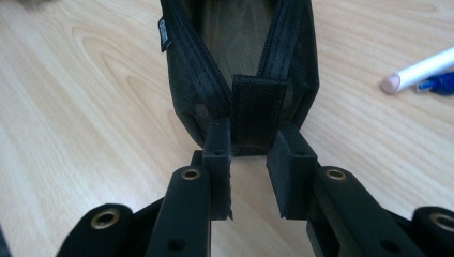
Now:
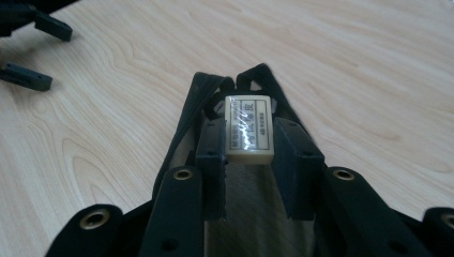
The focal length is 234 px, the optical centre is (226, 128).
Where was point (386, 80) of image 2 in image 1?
out of view
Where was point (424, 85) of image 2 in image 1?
out of view
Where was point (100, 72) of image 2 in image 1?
out of view
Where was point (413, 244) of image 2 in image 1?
on the gripper
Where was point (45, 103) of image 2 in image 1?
[53, 6]
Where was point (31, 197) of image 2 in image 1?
[47, 67]
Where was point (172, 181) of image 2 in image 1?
on the gripper
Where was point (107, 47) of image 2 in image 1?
out of view
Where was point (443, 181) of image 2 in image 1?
[431, 17]
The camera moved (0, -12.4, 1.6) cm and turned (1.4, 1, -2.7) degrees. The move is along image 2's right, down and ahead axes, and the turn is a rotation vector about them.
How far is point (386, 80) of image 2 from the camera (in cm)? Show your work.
In image 1: out of view, so can't triangulate
Depth ≈ 24.5 cm
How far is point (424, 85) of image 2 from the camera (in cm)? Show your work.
In image 1: out of view, so can't triangulate
Depth ≈ 23.8 cm
